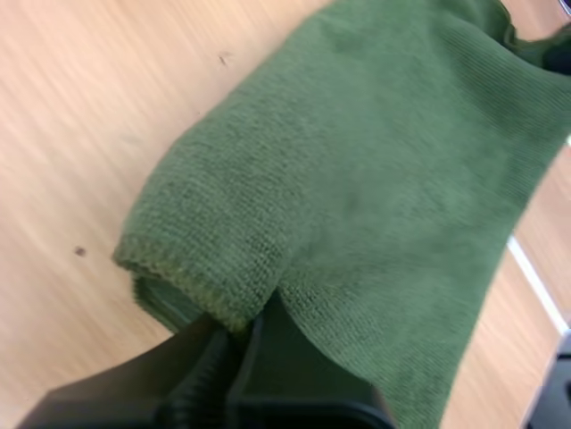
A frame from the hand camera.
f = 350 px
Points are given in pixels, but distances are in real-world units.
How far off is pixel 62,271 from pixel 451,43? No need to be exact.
25 cm
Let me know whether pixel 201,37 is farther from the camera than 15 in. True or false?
false
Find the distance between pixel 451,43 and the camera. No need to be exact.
22 cm
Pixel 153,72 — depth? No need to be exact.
16 cm
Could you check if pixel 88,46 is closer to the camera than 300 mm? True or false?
true
